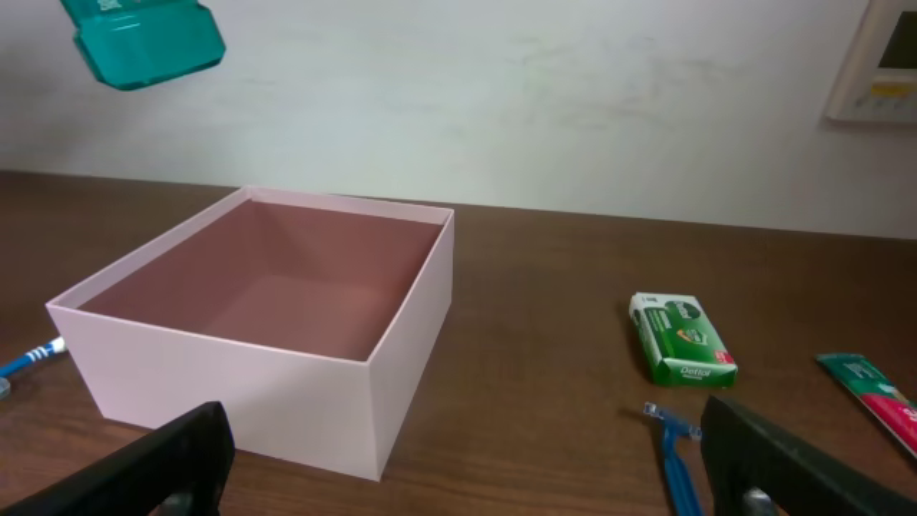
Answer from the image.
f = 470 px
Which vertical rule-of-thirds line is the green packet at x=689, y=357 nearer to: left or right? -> right
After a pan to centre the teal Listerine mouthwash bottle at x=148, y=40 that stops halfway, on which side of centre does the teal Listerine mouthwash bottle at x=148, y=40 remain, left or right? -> left
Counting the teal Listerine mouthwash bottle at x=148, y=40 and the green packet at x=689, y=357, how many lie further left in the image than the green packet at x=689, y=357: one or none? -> one
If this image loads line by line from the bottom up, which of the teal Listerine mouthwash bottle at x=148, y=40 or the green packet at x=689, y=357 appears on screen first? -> the green packet
